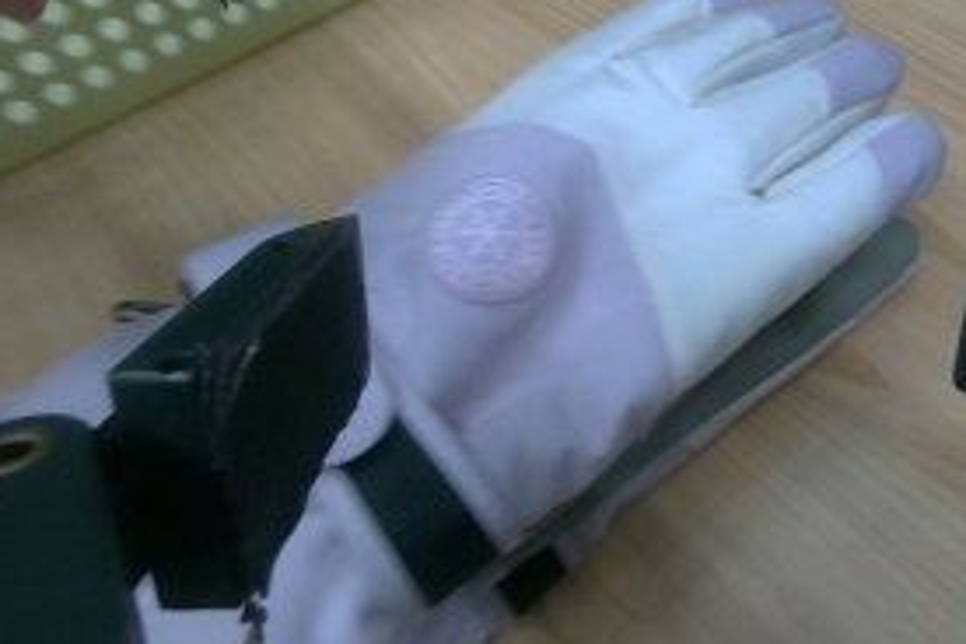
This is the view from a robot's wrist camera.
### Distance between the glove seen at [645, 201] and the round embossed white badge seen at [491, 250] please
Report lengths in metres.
Approx. 0.038 metres

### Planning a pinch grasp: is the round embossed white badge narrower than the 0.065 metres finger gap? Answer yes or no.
Yes

